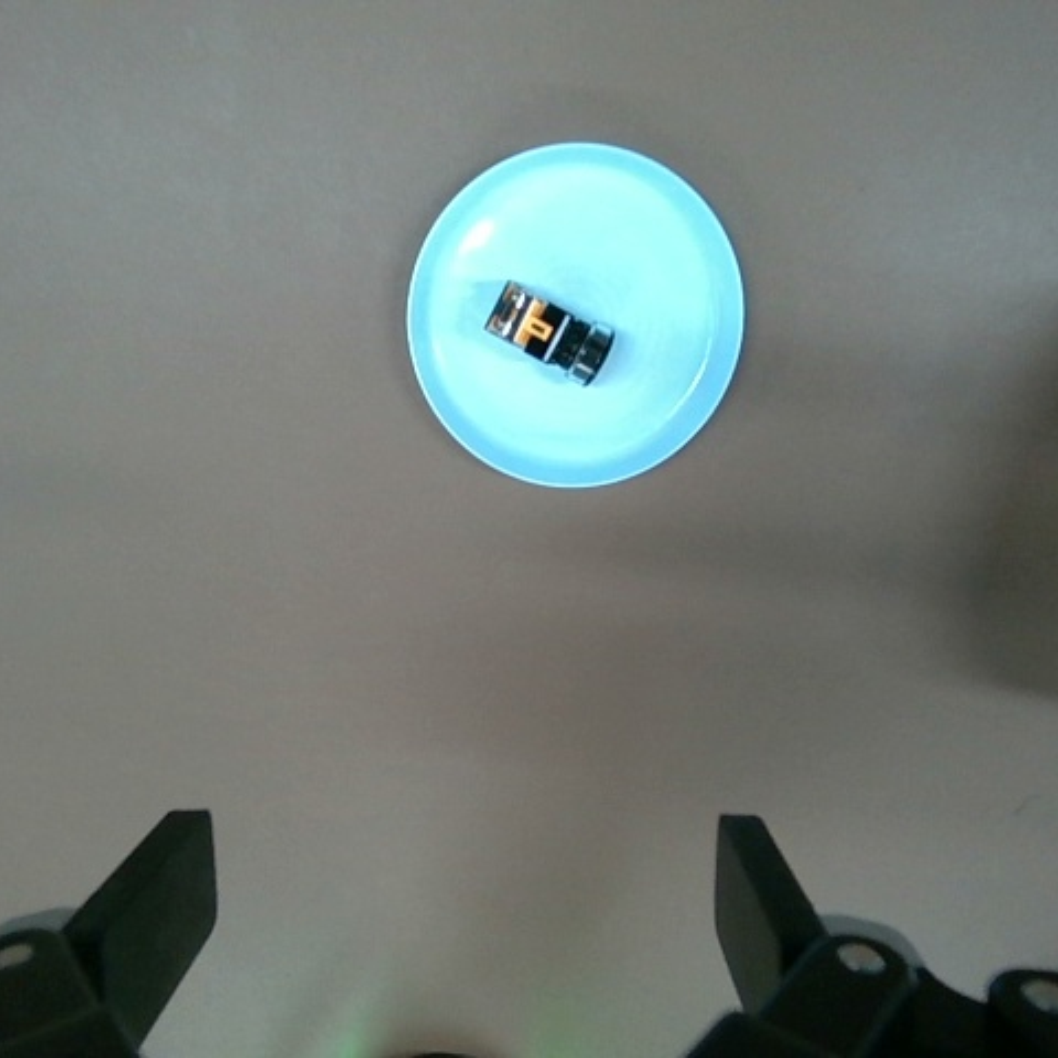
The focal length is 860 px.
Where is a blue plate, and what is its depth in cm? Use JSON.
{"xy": [591, 225], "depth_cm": 46.9}
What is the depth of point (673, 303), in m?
0.481
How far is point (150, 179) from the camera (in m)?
0.472
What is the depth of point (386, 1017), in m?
0.647
